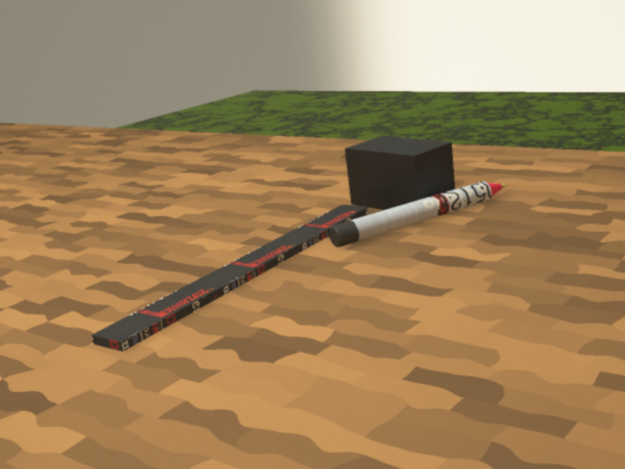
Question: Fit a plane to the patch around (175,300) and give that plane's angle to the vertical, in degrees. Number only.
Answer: 90

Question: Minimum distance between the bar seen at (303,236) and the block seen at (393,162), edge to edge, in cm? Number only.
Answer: 1.0

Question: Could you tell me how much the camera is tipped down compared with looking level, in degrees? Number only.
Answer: 18

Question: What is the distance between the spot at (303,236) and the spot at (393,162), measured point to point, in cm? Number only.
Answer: 7.6

